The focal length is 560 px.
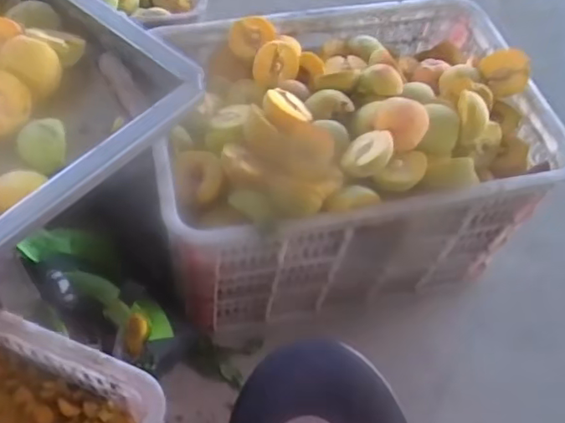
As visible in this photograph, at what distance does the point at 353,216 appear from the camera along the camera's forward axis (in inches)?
26.88

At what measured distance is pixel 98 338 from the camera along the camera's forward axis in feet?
2.106

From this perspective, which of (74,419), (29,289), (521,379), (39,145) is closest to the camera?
(39,145)

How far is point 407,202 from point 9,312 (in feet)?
1.584

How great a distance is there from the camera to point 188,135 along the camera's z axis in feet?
2.358

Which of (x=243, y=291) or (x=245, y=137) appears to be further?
(x=243, y=291)

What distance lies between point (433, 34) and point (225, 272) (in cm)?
54.6

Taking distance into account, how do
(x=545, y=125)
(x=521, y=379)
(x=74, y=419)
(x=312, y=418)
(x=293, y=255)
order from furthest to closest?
(x=521, y=379)
(x=545, y=125)
(x=293, y=255)
(x=74, y=419)
(x=312, y=418)

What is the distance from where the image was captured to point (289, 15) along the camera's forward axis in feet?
2.732

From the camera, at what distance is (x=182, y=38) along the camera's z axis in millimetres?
782

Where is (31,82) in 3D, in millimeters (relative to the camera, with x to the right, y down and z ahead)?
(-244, -125, 524)

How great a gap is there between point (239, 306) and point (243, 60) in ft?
1.158

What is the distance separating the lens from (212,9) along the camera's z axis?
1234mm

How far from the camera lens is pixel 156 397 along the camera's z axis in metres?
0.514

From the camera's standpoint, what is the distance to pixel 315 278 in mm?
804

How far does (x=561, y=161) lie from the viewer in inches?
29.97

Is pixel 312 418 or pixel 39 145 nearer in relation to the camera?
pixel 312 418

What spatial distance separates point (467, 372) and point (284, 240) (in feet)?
1.438

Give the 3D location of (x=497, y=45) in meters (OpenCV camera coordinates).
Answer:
(0.311, -0.242, 0.861)

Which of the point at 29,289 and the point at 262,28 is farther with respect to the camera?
the point at 262,28

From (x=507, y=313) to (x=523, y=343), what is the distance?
0.054 metres

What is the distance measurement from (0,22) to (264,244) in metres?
0.376

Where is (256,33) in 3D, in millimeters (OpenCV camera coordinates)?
(-40, -254, 806)
